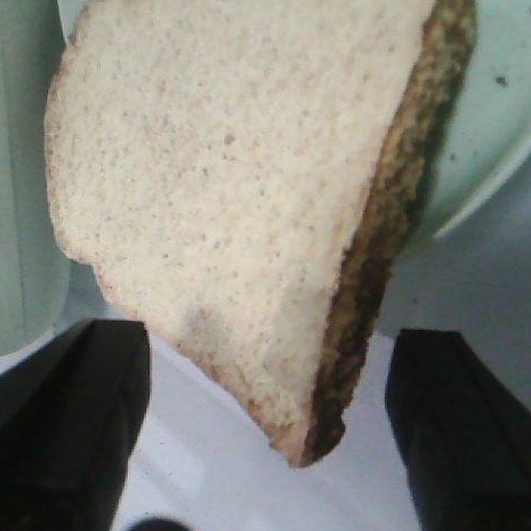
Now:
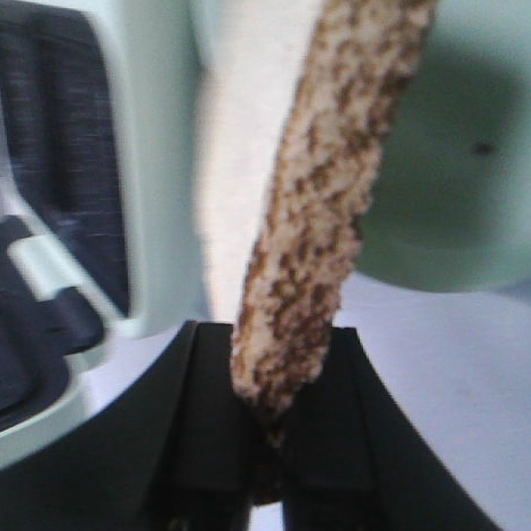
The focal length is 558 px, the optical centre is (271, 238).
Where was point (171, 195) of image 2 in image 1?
[29, 197]
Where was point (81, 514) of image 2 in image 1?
on the gripper
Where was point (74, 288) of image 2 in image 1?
out of view
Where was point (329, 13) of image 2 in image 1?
moved
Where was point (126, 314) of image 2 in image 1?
out of view
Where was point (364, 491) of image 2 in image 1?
on the gripper
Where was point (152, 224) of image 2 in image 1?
[6, 229]
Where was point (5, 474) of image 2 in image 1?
on the gripper
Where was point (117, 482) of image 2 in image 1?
on the gripper
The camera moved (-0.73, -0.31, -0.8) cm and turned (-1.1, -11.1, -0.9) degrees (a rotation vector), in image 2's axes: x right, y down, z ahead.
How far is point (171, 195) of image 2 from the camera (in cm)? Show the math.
In image 1: (29, 197)
Lens distortion: small
Corrected for the turn = (29, 197) rotated by (1.1, 11.1, 0.9) degrees = (149, 186)
Shift in x = 149 - 171 = -22 px
Pixels from centre = 149 - 271 = -122 px
Depth = (focal length * move right - pixels from centre * move ahead) / shift = (558 * (-0.73) - (-122) * (-0.8)) / (-22) = (-407.34 - 97.6) / (-22) = -504.94 / (-22) = 23.0 cm
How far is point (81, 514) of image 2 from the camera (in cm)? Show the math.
In image 1: it moves with the camera, so can't triangulate
Depth by eye: about 6.0 cm
